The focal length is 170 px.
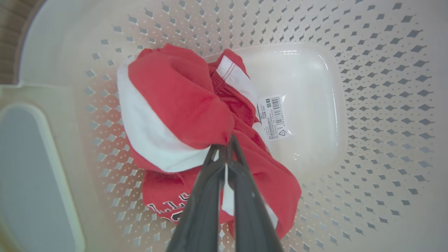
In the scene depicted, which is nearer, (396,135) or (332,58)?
(396,135)

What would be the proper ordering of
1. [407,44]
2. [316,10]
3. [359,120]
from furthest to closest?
[359,120]
[316,10]
[407,44]

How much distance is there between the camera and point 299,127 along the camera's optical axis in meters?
0.25

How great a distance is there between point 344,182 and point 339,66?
0.490 feet

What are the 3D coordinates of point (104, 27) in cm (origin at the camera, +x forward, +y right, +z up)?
(11.9, -8.8, 7.7)

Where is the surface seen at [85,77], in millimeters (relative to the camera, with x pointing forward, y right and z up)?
(118, -101, 40)

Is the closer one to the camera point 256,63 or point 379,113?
point 379,113

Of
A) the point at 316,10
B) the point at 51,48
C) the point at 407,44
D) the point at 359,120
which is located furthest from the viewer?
the point at 359,120

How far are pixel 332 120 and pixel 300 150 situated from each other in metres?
0.06

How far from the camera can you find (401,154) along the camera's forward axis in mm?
162

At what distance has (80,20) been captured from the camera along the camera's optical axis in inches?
4.02

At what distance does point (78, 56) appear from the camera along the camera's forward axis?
110 millimetres

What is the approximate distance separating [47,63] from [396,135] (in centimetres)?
29.5

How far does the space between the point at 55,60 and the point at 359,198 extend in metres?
0.28

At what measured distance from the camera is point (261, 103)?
0.25 metres

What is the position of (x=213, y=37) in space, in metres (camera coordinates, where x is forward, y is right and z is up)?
(0.195, -0.013, 0.111)

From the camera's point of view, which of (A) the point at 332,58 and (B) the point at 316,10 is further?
(A) the point at 332,58

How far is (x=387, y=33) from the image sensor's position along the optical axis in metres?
0.16

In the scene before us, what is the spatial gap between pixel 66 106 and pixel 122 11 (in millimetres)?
78

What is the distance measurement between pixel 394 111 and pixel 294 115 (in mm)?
109

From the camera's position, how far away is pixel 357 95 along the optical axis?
0.21 meters

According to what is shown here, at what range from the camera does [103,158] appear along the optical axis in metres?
0.13

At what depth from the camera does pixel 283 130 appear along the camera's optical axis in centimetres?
25.2
